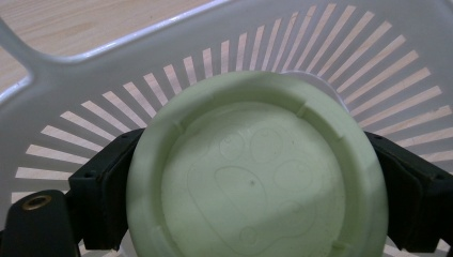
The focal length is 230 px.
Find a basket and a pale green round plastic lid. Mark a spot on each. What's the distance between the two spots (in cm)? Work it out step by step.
Basket: pixel (77, 93), depth ≈ 7.6 cm
Pale green round plastic lid: pixel (255, 180), depth ≈ 7.1 cm
Difference in the image plane ≈ 6.5 cm
Depth difference = 7.6 - 7.1 = 0.5 cm
Total distance = sqrt(difference in the image plane^2 + depth difference^2) = sqrt(6.5^2 + 0.5^2) = 6.5 cm
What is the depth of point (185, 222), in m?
0.068
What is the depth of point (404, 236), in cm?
6.4
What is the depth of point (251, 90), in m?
0.077
